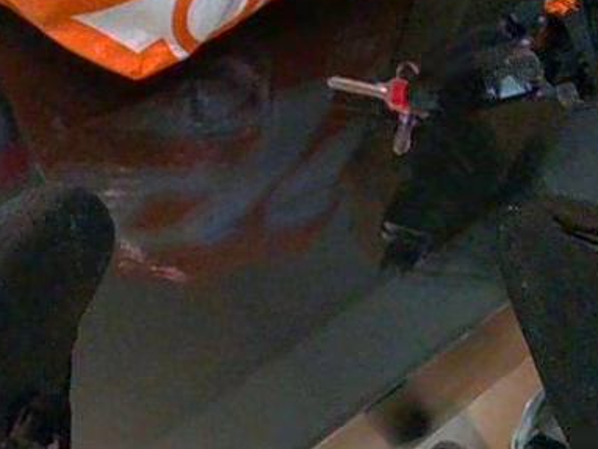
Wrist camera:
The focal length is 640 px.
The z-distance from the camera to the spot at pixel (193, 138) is 34.3 centimeters.
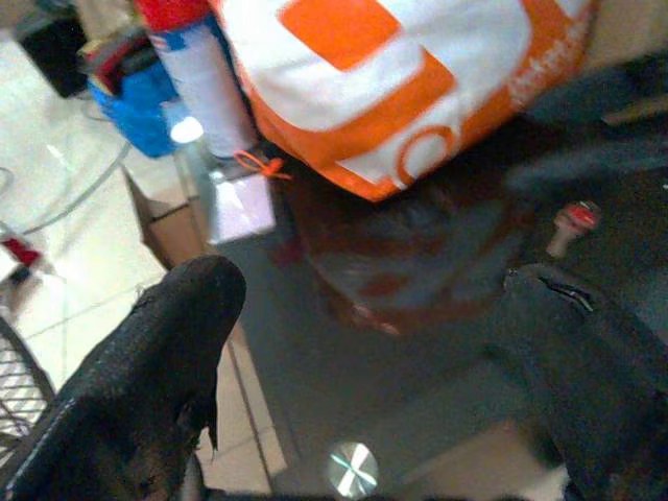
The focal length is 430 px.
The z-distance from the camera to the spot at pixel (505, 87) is 35.6 centimeters.
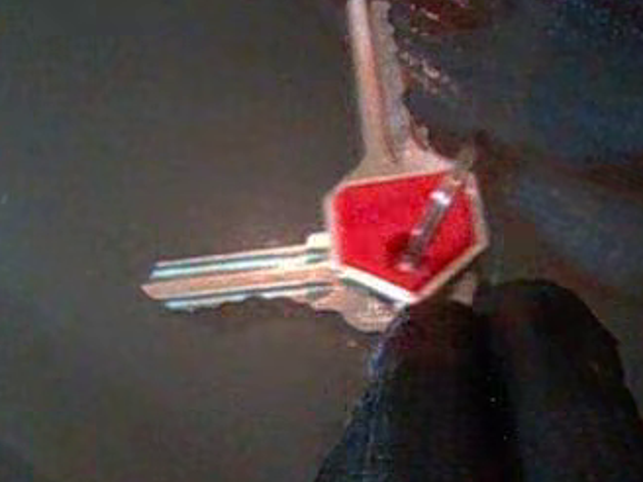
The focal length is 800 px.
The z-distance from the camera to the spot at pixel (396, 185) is 11.4 centimeters.
